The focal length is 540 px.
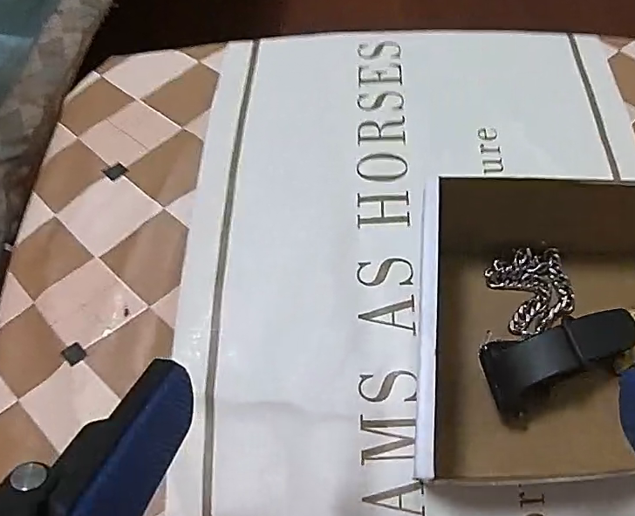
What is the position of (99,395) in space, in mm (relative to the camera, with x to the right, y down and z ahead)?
(-118, 74, 266)

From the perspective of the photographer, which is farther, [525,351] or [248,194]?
[248,194]

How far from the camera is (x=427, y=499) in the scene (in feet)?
0.73

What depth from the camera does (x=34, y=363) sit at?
279mm

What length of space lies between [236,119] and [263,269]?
0.11 m

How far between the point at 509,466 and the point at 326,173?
0.611 feet

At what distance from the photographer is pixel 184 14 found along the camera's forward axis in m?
1.08

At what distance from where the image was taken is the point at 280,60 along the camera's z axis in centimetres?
35.0

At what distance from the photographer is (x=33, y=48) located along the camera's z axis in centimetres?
40.3

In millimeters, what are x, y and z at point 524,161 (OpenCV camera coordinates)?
(119, -55, 290)

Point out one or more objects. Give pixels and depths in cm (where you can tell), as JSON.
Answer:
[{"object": "silver chain", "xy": [530, 285]}, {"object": "black wristband", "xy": [561, 346], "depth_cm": 19.4}, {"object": "white printed paper", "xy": [312, 228], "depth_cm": 29.1}]

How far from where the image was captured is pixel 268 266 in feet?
0.94

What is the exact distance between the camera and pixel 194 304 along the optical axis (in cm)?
28.1

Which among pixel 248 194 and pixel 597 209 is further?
pixel 248 194

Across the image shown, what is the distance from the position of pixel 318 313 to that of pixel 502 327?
9.2 centimetres

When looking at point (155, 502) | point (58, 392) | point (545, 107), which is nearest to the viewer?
point (155, 502)

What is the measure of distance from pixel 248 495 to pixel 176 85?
267 millimetres

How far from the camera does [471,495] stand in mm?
221
